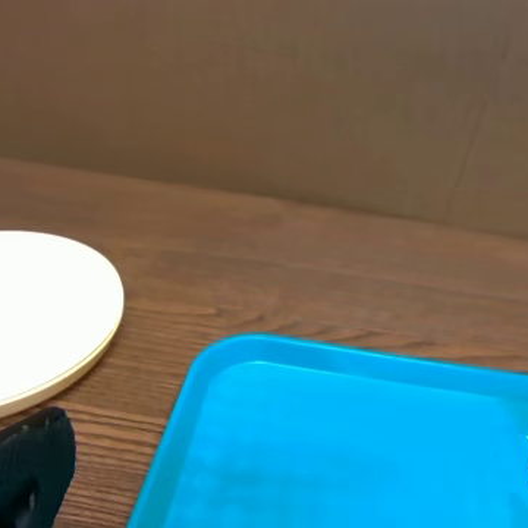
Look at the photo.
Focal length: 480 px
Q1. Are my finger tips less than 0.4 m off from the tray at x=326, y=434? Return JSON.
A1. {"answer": true}

